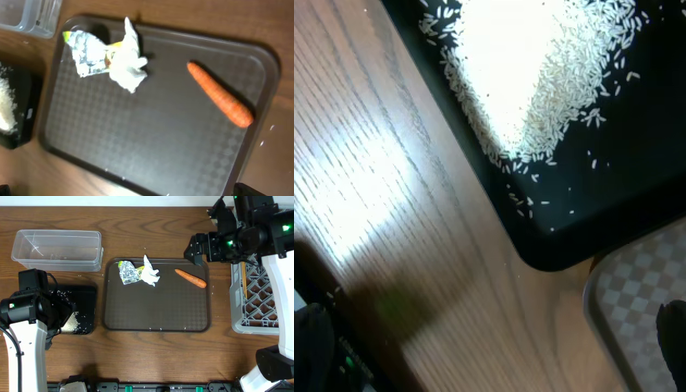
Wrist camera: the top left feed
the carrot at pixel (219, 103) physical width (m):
0.029
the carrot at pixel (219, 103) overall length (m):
0.136
